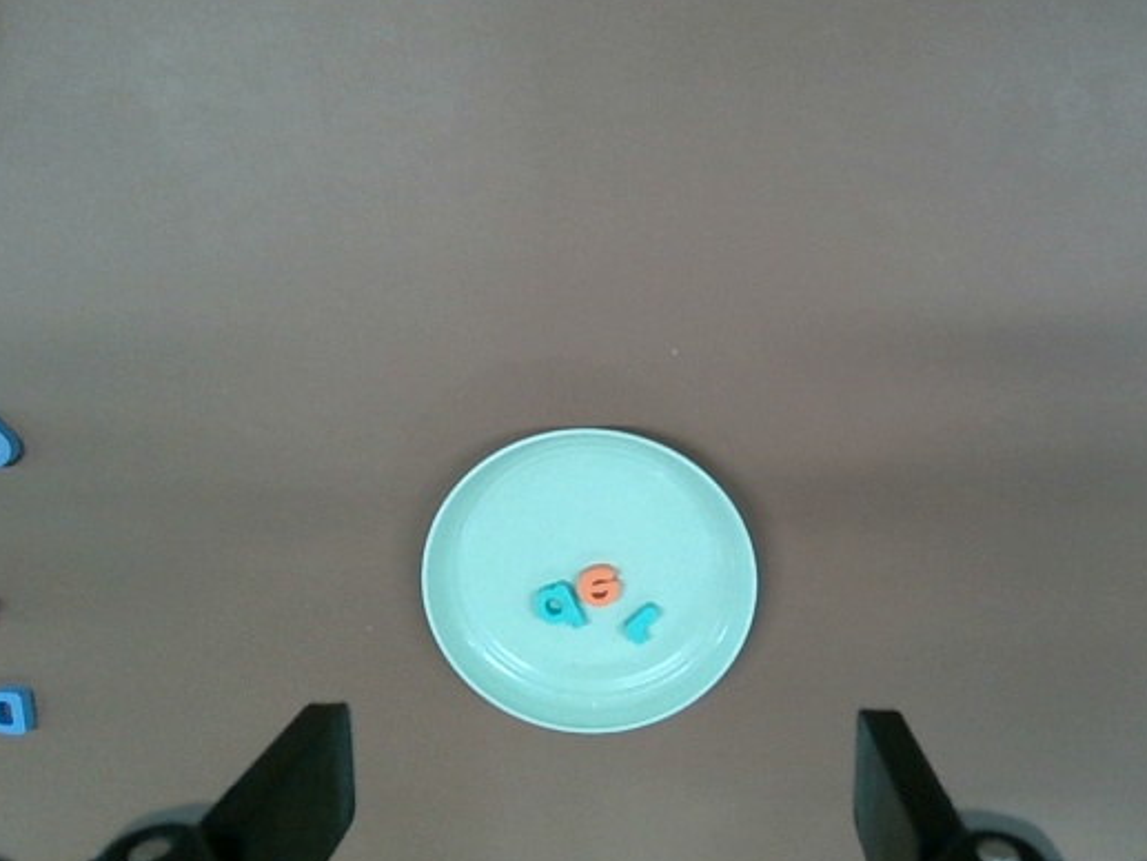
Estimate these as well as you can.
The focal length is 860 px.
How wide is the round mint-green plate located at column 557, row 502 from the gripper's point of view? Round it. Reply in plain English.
The round mint-green plate located at column 557, row 502 has a width of 20 centimetres.
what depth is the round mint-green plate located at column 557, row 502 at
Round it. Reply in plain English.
Measured from the camera, the round mint-green plate located at column 557, row 502 is 52 centimetres away.
